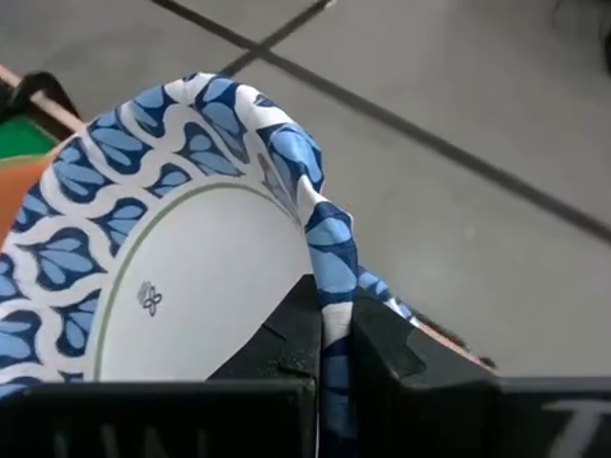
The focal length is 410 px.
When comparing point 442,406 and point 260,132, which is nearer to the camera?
point 442,406

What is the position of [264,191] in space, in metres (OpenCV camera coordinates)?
(-0.014, -0.013, 0.144)

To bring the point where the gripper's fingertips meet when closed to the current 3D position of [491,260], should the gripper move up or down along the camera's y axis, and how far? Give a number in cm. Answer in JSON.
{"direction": "down", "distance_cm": 9.1}

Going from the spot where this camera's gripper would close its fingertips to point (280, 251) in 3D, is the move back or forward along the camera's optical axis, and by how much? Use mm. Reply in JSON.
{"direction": "forward", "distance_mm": 29}

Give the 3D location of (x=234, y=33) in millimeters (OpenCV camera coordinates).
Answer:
(-364, -1003, 2115)

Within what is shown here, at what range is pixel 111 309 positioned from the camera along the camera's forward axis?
0.566ft

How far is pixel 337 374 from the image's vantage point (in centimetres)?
8.4

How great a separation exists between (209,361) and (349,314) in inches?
3.37

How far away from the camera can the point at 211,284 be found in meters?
0.157

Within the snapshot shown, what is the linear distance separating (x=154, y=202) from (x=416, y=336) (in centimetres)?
13.0

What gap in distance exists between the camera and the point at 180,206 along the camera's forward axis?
167 mm

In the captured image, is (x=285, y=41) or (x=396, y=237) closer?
(x=396, y=237)

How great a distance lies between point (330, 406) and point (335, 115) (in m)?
1.836

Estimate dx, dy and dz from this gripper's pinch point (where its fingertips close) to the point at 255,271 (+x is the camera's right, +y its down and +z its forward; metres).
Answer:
(-0.026, -0.004, 0.036)

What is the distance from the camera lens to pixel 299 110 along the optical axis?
1851mm

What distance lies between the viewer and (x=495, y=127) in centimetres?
180.2

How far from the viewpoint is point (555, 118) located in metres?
1.835

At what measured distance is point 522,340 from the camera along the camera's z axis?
1321mm

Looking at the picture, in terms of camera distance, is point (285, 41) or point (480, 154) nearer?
point (480, 154)

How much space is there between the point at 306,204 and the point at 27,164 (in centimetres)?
23.1

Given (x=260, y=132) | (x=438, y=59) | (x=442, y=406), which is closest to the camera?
(x=442, y=406)

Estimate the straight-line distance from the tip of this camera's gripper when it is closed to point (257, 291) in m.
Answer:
0.042

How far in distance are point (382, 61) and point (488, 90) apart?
51.1 centimetres

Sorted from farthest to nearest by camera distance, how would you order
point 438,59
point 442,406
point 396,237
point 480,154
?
point 438,59, point 480,154, point 396,237, point 442,406

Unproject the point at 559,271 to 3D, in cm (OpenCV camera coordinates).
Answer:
(88.2, 14.8, 145.0)

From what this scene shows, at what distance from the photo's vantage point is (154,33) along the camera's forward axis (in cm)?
207.7

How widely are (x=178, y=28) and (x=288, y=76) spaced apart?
0.656 metres
